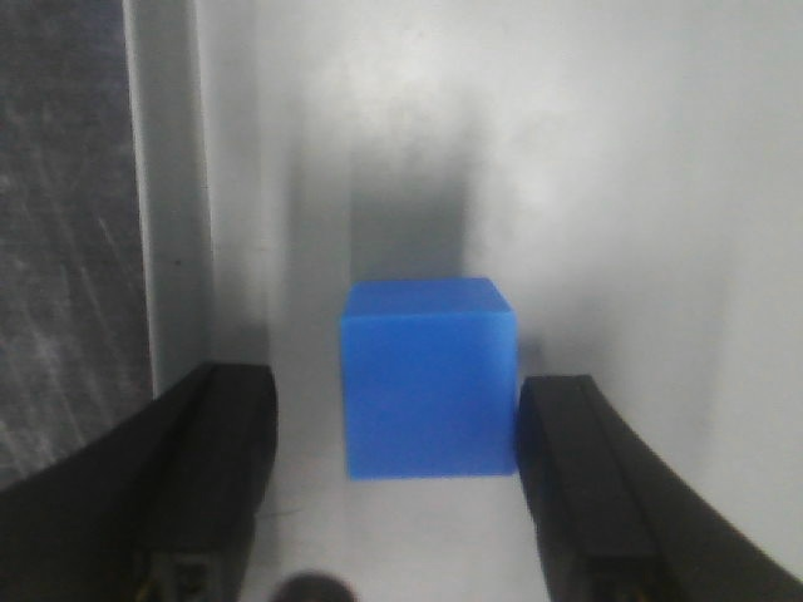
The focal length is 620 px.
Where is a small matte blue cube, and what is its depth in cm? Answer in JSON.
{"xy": [428, 345], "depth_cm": 11.9}
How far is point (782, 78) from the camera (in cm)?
14.8
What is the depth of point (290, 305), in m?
0.155
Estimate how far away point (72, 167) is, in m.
0.153
